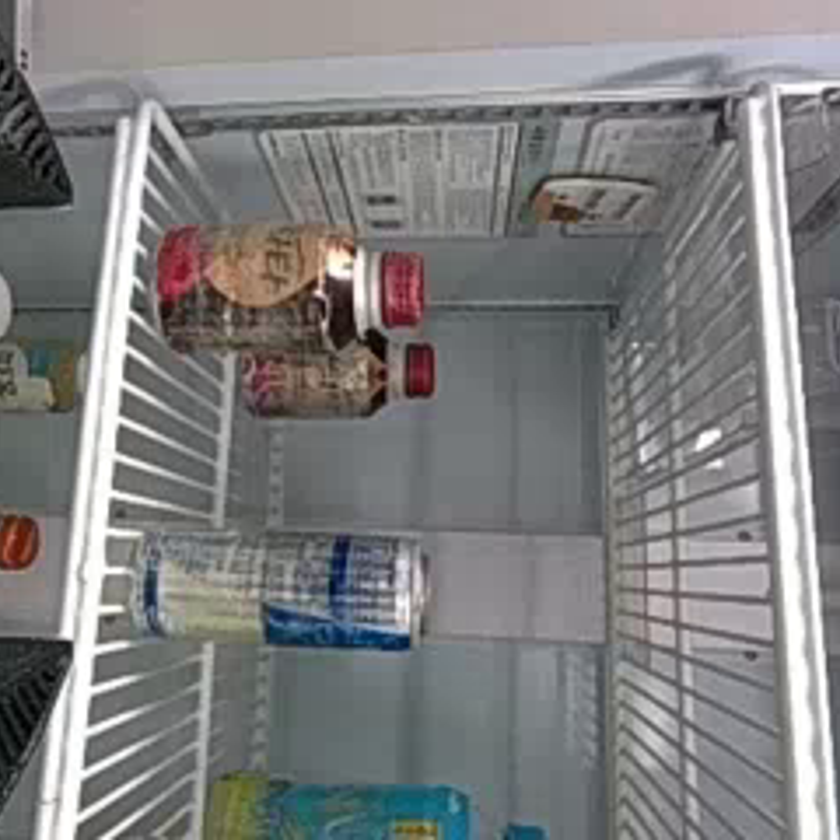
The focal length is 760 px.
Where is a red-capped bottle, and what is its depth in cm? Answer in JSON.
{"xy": [299, 386], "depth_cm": 50.5}
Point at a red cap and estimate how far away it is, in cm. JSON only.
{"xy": [404, 288], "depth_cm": 36.1}
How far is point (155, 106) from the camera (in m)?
0.370
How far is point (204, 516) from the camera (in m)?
0.468
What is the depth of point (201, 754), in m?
0.450
